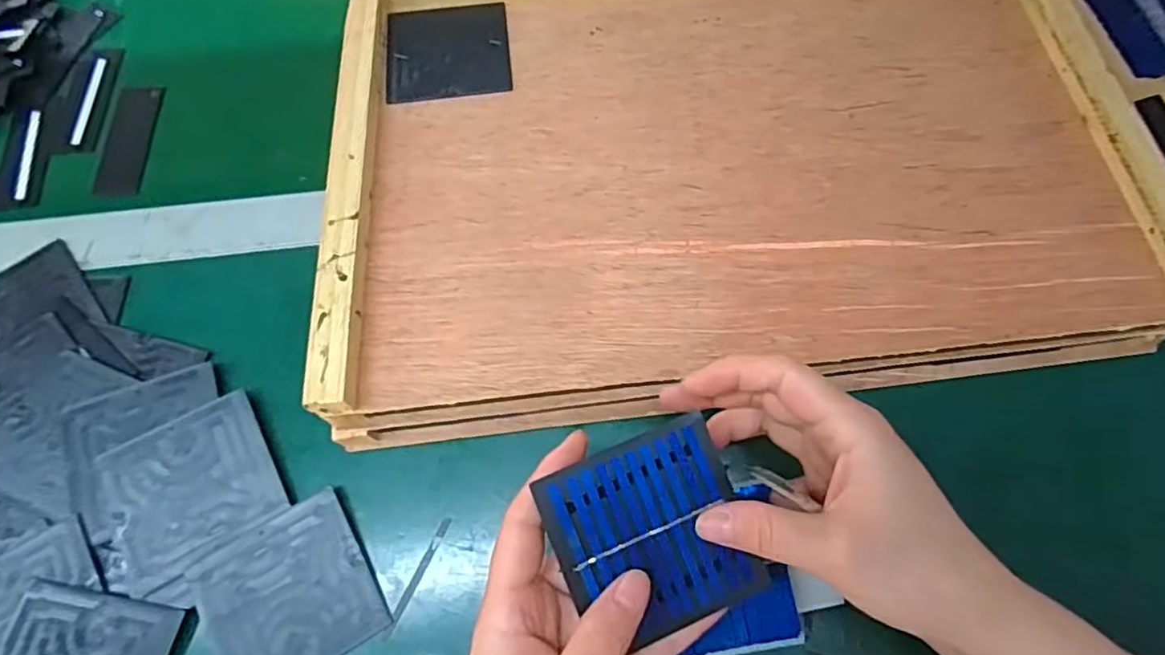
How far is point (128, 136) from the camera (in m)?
0.441
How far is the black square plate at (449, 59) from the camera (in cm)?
41.6
